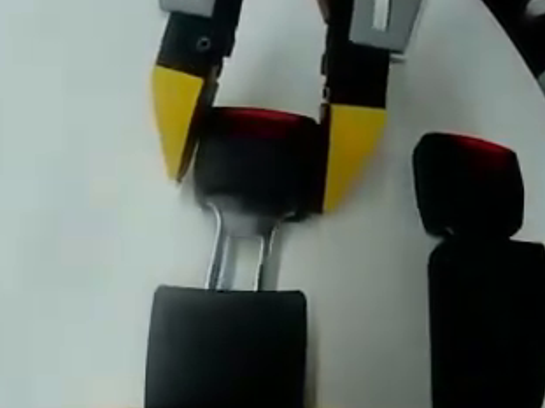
measured depth of the surface at [396, 58]: 8.8 in
the surface at [137, 212] observed depth: 6.1 in
the surface at [505, 84] to the surface at [137, 212] dist: 10.4 in
